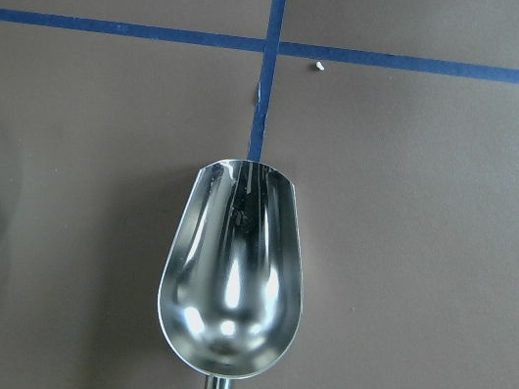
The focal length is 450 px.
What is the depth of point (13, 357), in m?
0.364
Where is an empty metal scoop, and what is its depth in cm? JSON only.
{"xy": [231, 280], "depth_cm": 32.0}
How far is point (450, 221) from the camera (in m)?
0.329
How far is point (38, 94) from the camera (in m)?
0.371
